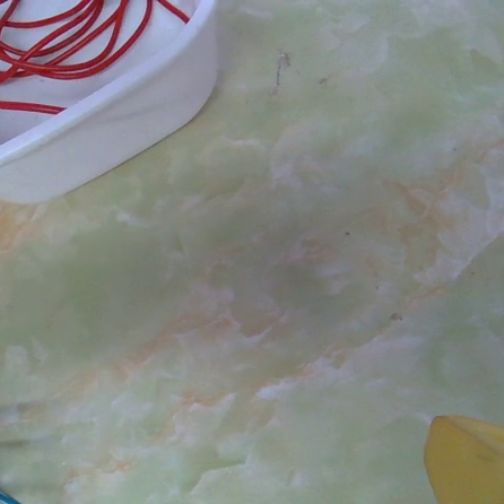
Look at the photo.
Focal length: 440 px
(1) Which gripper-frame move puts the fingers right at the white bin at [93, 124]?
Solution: Estimate: 0.044 m to the left, 0.052 m up and 0.116 m forward.
